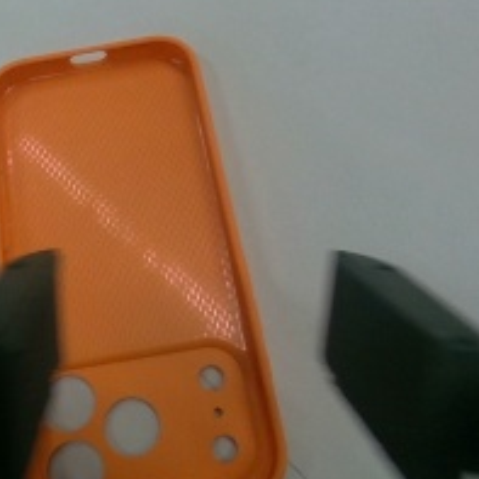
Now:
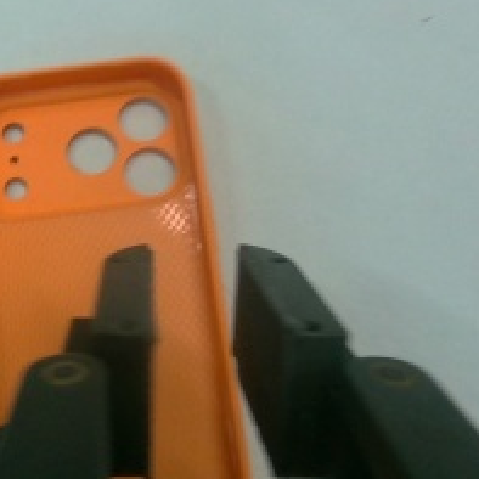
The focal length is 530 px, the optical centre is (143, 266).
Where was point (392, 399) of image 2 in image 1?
on the gripper
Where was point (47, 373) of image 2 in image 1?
on the gripper
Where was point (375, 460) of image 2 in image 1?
on the gripper
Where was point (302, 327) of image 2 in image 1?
on the gripper
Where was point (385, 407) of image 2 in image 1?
on the gripper
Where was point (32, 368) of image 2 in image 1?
on the gripper
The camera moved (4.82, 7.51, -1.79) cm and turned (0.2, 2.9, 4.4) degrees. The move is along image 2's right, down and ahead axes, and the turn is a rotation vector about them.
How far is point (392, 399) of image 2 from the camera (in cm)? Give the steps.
In image 1: it moves with the camera, so can't triangulate
Estimated depth: about 6.5 cm
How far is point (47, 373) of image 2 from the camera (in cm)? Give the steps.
In image 1: it moves with the camera, so can't triangulate
Estimated depth: about 7.3 cm
